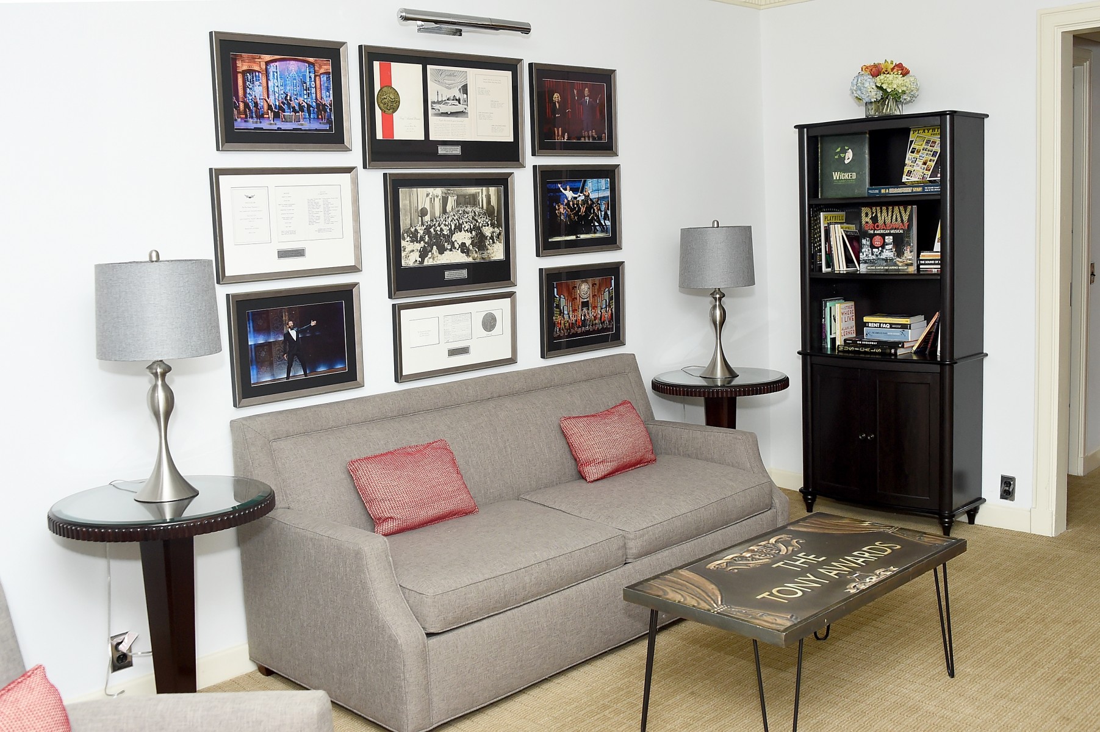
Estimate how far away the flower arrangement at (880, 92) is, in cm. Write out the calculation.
Endpoints: (850, 87), (919, 87)
Actual size ≈ 31.9 cm
Size in the image = 919 - 850 = 69 px
Focal length ≈ 1020 px
Distance = focal length * actual size / size in the image = 1020 * 31.9 / 69 = 471.6 cm
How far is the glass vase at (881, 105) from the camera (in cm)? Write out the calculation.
Endpoints: (864, 108), (904, 104)
Actual size ≈ 18.6 cm
Size in the image = sqrt((904 - 864)^2 + (108 - 104)^2) = 40 px
Distance = focal length * actual size / size in the image = 1020 * 18.6 / 40 = 474.3 cm
